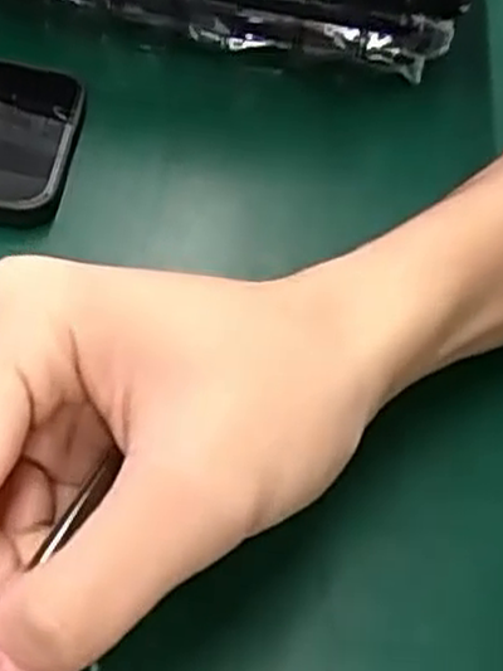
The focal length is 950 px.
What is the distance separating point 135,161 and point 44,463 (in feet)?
0.659

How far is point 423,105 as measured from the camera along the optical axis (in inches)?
15.99

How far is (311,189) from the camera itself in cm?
43.0

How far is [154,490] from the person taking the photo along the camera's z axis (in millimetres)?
188

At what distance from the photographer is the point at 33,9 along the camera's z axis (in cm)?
38.6

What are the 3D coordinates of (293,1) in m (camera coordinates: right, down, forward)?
(0.015, -0.126, 0.367)

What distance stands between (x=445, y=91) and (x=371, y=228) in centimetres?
7.3

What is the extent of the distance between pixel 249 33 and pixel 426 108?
81 millimetres

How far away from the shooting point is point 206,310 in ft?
0.739

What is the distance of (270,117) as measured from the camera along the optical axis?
40.1cm

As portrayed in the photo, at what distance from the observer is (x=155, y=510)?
0.615 ft

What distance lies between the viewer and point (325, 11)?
369 millimetres

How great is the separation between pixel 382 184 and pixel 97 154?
5.02 inches

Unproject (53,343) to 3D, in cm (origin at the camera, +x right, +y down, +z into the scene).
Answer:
(-4.2, 0.2, 19.9)

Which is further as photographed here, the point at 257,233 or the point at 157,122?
the point at 257,233

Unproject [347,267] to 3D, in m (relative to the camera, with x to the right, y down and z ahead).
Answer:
(0.025, -0.018, 0.258)

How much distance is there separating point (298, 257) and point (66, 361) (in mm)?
263

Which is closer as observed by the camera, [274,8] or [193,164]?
[274,8]

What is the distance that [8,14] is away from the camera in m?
0.389

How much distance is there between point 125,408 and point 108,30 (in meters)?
0.237
